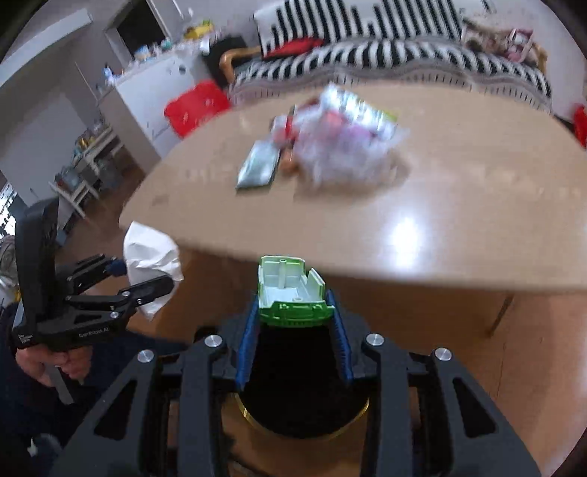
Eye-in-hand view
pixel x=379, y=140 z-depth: 23.4 centimetres
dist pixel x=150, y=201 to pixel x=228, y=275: 32.1 centimetres
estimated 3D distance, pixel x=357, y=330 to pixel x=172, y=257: 17.7 centimetres
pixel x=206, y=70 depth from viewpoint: 133.7 centimetres
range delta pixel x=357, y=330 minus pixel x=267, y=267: -5.4 centimetres
